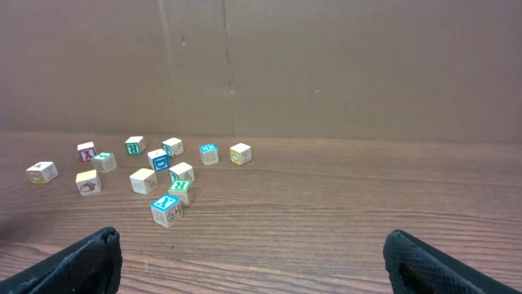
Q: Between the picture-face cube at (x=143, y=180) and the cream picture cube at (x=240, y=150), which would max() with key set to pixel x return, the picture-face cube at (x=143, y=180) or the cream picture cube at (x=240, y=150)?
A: the cream picture cube
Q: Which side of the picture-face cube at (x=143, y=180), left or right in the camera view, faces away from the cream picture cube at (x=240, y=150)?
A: left
